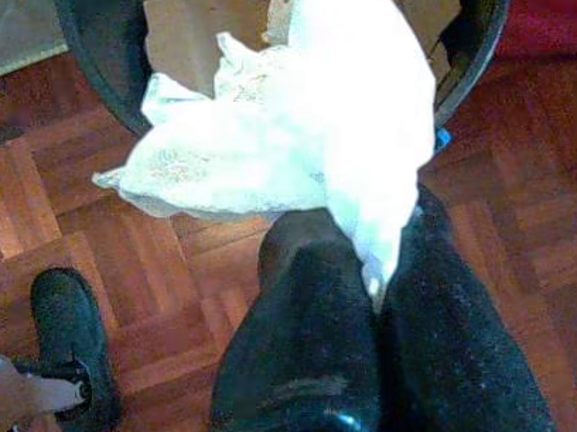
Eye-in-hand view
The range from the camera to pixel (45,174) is 67.4 centimeters.
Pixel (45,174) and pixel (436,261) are 67.7 centimeters apart.
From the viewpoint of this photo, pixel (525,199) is 62.1 centimeters away.
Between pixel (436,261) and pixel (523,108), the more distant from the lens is pixel (523,108).
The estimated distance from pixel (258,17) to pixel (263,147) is 45.5 centimeters.
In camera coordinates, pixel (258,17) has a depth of 51.0 centimeters.
